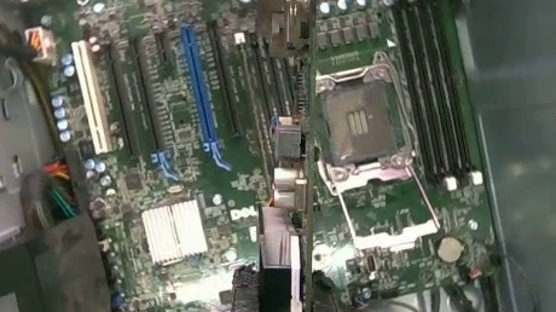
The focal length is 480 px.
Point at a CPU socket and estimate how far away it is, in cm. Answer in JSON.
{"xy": [365, 145], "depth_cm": 37.3}
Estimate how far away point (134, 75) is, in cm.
36.9
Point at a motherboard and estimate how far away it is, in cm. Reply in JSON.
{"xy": [172, 97], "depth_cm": 37.2}
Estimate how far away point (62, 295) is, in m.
0.28
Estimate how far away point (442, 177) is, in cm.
36.9
